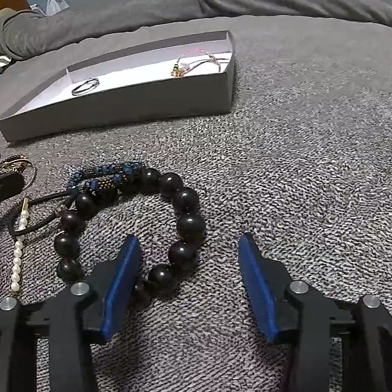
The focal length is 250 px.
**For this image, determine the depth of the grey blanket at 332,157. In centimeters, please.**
roughly 14 cm

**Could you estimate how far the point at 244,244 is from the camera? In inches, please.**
roughly 4 in

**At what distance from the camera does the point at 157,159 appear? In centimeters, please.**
roughly 17 cm

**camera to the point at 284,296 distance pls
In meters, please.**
roughly 0.08 m

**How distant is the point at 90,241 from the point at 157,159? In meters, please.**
roughly 0.07 m

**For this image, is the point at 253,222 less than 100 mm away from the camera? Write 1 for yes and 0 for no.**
0

